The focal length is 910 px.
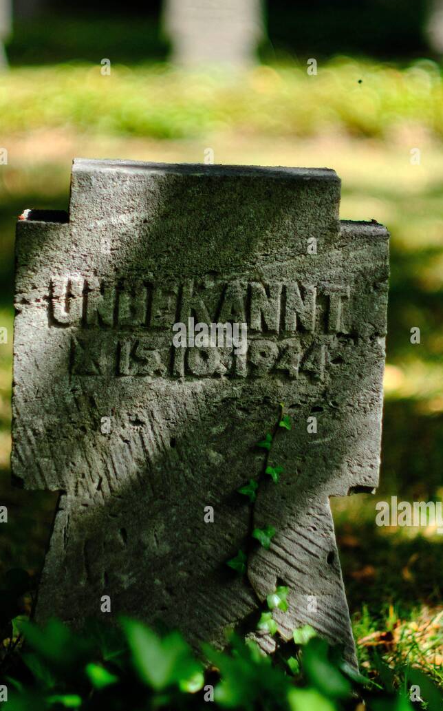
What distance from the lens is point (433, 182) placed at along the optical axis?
773cm

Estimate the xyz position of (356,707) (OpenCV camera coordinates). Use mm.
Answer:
(285, 743, 1913)

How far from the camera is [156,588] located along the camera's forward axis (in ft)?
7.52

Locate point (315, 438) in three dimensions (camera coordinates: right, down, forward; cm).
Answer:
(23, 21, 227)

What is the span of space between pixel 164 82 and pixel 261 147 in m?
2.10

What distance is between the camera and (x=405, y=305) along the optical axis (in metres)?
5.09

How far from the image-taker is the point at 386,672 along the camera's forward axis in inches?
82.5

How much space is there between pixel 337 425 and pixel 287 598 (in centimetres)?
46

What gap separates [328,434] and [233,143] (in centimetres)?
682

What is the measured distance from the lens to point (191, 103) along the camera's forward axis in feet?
30.3

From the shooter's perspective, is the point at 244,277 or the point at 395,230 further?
the point at 395,230

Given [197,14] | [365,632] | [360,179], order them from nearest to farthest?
[365,632]
[360,179]
[197,14]

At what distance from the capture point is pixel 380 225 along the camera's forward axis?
7.27ft

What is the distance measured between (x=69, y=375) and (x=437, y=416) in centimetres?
228

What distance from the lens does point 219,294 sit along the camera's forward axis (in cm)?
217

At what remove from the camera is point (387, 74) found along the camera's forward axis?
33.0 ft

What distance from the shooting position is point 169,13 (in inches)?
452

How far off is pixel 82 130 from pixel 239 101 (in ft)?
5.57

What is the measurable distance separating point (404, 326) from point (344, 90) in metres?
5.31

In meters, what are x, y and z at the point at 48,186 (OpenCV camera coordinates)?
(-1.34, -1.31, 7.06)

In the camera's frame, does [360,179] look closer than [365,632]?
No

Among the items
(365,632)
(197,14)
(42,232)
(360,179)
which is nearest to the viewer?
(42,232)

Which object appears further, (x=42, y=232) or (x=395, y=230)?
(x=395, y=230)
